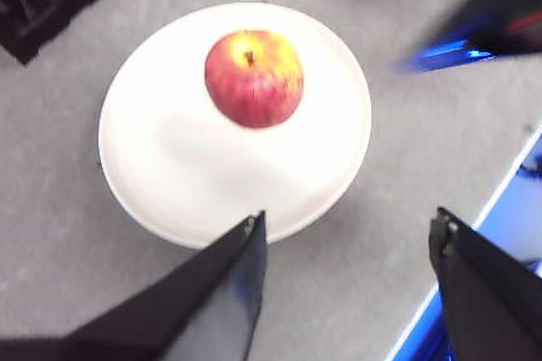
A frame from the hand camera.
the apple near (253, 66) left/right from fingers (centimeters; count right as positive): -6.1
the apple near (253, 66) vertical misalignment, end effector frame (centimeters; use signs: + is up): -2.7
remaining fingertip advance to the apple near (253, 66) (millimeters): 236
